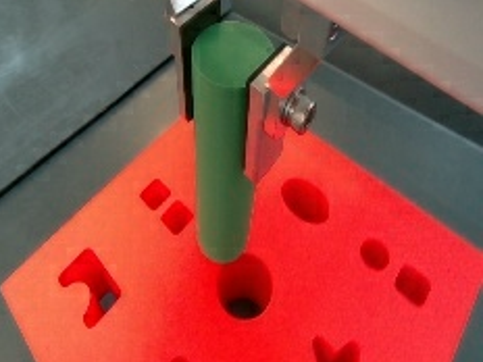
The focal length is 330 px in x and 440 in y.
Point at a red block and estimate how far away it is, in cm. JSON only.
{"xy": [336, 335], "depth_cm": 18.7}
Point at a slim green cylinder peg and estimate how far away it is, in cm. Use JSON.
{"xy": [225, 57], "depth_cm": 12.2}
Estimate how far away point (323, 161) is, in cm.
25.1
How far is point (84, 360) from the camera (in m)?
0.188
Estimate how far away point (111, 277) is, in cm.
21.5
